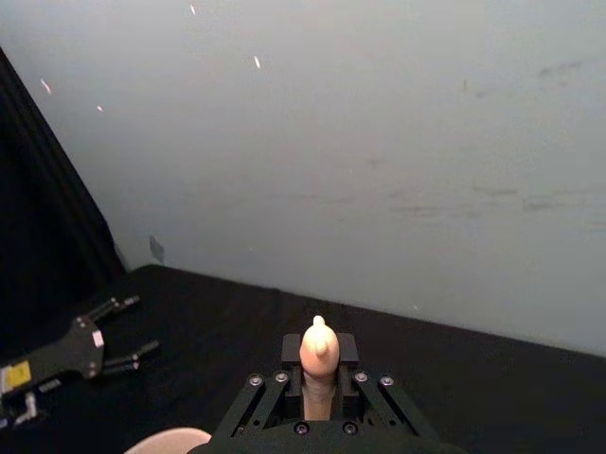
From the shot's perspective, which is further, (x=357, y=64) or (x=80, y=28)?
(x=80, y=28)

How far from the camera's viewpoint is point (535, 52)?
0.960 ft

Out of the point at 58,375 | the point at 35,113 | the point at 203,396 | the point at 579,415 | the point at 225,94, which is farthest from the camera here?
the point at 35,113

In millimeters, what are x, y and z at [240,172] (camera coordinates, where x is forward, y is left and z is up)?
(567, 91, 83)

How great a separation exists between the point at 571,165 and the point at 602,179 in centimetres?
2.5

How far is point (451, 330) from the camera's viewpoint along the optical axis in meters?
0.454

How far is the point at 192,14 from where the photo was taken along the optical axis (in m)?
0.473

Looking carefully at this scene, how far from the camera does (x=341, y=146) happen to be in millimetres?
440

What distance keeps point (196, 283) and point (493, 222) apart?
56.4 cm

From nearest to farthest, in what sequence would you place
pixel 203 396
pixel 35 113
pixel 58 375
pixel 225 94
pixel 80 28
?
1. pixel 58 375
2. pixel 203 396
3. pixel 225 94
4. pixel 80 28
5. pixel 35 113

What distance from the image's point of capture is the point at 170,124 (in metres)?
0.610

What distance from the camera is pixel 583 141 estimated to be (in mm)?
302

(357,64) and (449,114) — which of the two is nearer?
(449,114)

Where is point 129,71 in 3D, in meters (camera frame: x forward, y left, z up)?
(0.605, 0.281, 0.256)

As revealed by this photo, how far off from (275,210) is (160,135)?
0.256 metres

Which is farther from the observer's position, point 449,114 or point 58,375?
point 58,375

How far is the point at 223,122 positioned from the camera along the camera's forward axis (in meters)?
0.536

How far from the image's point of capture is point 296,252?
1.901 ft

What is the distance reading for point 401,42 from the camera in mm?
346

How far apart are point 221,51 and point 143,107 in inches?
8.95

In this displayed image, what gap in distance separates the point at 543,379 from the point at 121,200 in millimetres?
839

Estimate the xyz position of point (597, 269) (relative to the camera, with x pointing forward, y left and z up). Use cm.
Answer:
(34.2, -27.5, -3.9)

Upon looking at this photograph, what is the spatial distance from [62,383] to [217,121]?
1.235 feet
